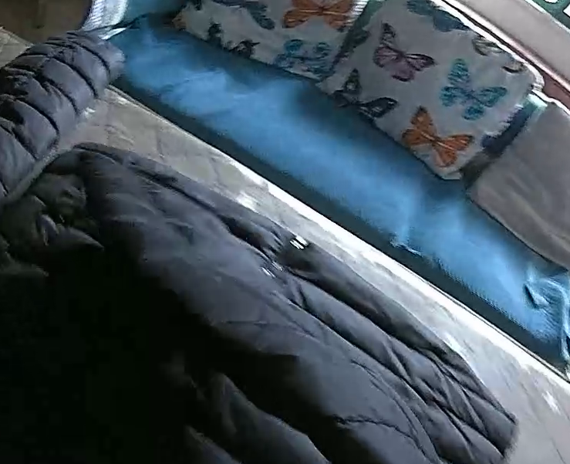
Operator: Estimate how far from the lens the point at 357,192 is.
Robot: I'd say 122.8 centimeters.
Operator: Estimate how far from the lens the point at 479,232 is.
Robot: I'd say 136.1 centimeters.
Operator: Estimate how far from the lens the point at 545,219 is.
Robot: I'd say 145.6 centimeters.
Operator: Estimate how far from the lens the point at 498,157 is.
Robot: I'd say 154.7 centimeters.
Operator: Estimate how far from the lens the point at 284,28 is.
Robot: I'd say 160.1 centimeters.
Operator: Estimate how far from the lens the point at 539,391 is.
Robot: I'd say 41.1 centimeters.
